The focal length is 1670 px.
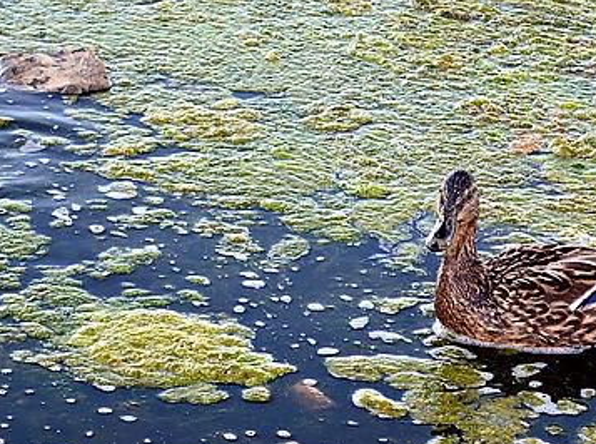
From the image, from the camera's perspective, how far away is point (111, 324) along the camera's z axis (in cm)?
650

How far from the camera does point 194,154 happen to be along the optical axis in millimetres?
8073

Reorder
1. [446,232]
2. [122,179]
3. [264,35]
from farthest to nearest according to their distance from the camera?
1. [264,35]
2. [122,179]
3. [446,232]

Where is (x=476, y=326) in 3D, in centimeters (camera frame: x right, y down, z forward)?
(68, 40, 649)

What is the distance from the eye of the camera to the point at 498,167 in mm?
8125

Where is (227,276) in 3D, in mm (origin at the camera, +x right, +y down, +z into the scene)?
(-291, 225, 6970)

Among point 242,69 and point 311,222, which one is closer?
point 311,222

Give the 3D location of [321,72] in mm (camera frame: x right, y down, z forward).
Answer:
(121, -796, 9093)

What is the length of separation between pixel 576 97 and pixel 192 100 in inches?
78.4

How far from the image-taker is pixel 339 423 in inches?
235

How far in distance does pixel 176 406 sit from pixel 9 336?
807 millimetres

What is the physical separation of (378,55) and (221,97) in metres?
1.04

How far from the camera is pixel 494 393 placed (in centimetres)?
629

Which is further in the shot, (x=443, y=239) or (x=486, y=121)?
(x=486, y=121)

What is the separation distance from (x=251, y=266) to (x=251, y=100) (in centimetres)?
182

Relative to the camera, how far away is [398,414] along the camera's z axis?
19.9 ft

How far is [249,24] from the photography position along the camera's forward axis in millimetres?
9655

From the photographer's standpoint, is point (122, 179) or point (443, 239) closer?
point (443, 239)

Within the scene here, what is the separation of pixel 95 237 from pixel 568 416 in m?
2.23

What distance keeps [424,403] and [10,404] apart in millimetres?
1511

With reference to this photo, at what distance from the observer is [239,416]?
5963mm

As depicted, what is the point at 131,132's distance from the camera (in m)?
8.24

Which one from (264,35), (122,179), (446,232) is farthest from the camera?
(264,35)
